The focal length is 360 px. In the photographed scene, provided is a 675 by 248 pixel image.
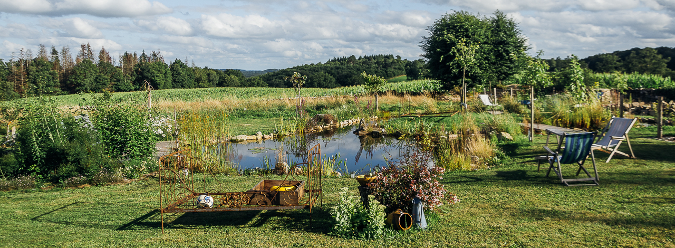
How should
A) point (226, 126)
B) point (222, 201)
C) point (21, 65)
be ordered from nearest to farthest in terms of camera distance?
point (222, 201), point (226, 126), point (21, 65)

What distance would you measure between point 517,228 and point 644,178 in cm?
298

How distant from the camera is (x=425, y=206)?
4.02 meters

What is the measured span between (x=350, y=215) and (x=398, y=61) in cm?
5898

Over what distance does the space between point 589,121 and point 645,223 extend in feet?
23.7

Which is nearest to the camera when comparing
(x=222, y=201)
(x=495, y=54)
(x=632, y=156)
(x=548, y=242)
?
(x=548, y=242)

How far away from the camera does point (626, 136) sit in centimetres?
620

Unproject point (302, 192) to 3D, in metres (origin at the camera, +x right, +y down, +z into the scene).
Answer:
(-0.42, 0.83, 4.33)

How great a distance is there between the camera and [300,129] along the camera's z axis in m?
12.1

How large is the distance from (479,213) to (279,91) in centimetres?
2708

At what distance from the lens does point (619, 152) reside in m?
6.42

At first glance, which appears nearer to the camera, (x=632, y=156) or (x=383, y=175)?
(x=383, y=175)

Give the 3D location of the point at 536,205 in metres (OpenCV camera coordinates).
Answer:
(2.42, 0.99, 4.41)

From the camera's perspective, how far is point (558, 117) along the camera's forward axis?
1033cm

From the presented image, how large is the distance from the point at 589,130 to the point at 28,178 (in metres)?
12.3

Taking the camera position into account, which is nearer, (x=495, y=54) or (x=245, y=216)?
(x=245, y=216)

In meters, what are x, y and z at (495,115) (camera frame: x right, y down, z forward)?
(4.56, -0.25, 10.39)

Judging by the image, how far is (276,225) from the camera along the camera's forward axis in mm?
4242

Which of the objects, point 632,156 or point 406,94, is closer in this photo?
point 632,156

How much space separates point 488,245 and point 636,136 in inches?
286

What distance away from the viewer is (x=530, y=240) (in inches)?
136

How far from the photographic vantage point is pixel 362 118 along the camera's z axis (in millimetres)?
14461

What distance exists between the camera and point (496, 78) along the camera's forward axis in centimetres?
2020
